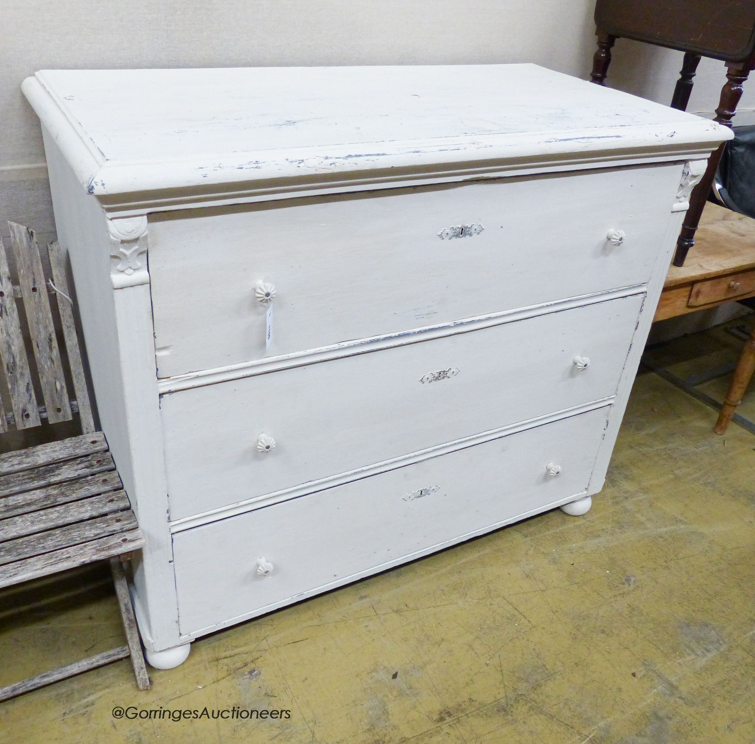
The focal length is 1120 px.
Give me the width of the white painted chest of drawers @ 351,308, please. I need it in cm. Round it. 125 centimeters
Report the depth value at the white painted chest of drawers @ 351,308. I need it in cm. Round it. 196 centimeters
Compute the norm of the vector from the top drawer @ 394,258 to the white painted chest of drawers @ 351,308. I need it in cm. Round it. 12 centimeters
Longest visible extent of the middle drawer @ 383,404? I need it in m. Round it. 0.92 meters
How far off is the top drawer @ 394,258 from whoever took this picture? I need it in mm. 1944 millimeters
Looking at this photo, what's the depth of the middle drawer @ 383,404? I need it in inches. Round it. 83 inches
